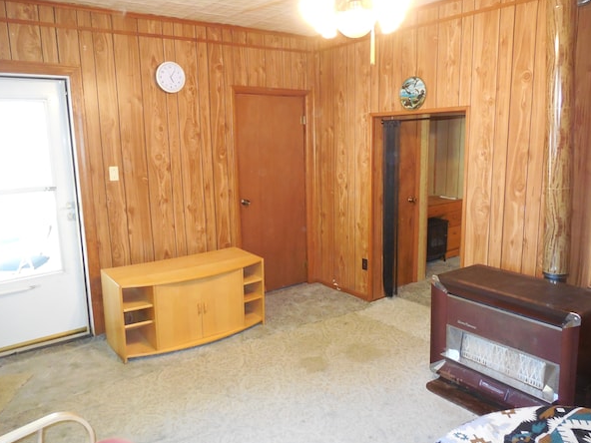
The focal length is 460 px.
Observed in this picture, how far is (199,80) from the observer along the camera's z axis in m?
3.89

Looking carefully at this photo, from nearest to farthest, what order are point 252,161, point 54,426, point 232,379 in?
point 54,426 < point 232,379 < point 252,161

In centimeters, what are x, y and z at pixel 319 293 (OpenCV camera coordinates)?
(24, 72, 460)

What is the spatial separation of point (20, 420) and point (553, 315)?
2931 millimetres

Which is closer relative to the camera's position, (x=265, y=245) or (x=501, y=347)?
(x=501, y=347)

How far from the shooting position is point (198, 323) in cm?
346

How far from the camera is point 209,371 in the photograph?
3108 millimetres

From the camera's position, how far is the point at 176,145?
3827mm

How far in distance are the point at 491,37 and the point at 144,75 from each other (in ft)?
8.47

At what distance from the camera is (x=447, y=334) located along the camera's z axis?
286 centimetres

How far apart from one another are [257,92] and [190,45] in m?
0.75

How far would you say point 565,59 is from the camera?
249 centimetres

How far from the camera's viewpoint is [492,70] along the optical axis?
3.13m

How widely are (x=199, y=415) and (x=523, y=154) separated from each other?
8.53 feet

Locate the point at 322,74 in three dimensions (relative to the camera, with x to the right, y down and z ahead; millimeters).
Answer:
(272, -1465, 4552)

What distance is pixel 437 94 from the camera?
3520 mm

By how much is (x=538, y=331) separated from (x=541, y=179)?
3.49 ft

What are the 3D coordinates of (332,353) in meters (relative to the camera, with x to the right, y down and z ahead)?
(0.27, 0.96, 3.33)

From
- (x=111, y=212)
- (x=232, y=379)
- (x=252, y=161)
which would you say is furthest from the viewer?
(x=252, y=161)

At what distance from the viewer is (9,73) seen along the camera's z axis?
10.2 ft

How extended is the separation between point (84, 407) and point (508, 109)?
3271 millimetres

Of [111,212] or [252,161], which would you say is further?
[252,161]

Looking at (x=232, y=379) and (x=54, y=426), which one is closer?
(x=54, y=426)
